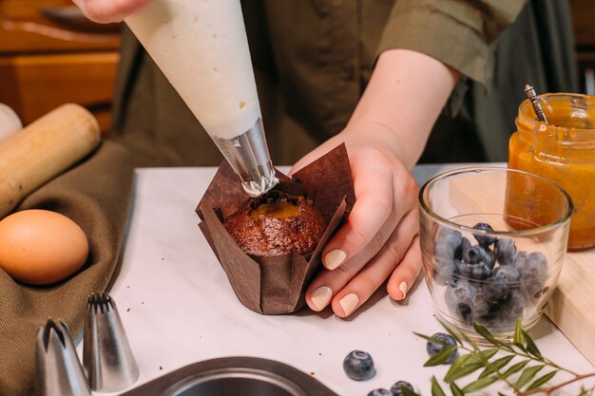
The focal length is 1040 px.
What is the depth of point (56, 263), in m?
0.636
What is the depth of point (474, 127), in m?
0.863
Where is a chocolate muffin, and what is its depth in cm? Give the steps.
Location: (277, 225)
Endpoints: (224, 225), (325, 224)
Apparent span = sqrt((325 - 224)^2 + (225 - 224)^2) = 101 px
Physical span: about 5.9 cm
Depth = focal length * physical span / apparent span = 1040 * 5.9 / 101 = 60.8 cm
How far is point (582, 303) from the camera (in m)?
0.579
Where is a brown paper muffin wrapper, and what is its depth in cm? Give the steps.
Location: (276, 270)
Endpoints: (232, 287), (344, 146)
Apparent span = sqrt((344 - 232)^2 + (287 - 146)^2) = 180 px
Physical span: about 10.5 cm
Depth = focal length * physical span / apparent span = 1040 * 10.5 / 180 = 60.7 cm
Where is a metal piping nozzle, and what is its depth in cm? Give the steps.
Location: (106, 347)
Endpoints: (96, 293), (114, 391)
Apparent span = sqrt((114 - 96)^2 + (391 - 293)^2) = 100 px
Physical span: about 5.3 cm
Depth = focal length * physical span / apparent span = 1040 * 5.3 / 100 = 55.1 cm
